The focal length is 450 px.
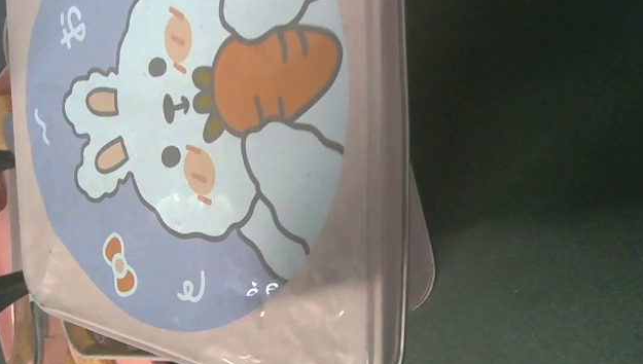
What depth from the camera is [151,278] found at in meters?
0.162

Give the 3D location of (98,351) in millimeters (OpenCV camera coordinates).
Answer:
(-104, 79, 207)

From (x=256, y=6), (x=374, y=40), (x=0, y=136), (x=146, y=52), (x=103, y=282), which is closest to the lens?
(x=374, y=40)

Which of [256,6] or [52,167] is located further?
[52,167]

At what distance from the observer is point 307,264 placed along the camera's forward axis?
0.406ft

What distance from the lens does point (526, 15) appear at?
5.57 inches

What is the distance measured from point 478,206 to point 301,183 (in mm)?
72

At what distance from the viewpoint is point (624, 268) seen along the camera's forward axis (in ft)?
0.453

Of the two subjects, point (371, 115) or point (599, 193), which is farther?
point (599, 193)

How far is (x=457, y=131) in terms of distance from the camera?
16.0cm

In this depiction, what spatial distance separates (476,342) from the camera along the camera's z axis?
16.7 cm

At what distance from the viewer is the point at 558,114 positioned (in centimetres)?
14.1

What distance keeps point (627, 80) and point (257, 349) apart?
0.444 feet

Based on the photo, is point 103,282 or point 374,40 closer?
point 374,40

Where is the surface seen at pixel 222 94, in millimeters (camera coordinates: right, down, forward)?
(-31, -27, 136)

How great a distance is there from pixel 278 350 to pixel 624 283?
0.353 ft

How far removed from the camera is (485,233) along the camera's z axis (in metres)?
0.160

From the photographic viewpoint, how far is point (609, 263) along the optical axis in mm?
140

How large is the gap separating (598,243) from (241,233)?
0.365 ft

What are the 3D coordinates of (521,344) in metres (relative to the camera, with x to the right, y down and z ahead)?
(0.070, 0.057, 0.159)

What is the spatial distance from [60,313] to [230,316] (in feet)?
0.338

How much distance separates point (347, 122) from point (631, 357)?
0.384 feet

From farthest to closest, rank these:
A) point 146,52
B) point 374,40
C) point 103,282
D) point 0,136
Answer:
point 0,136 → point 103,282 → point 146,52 → point 374,40
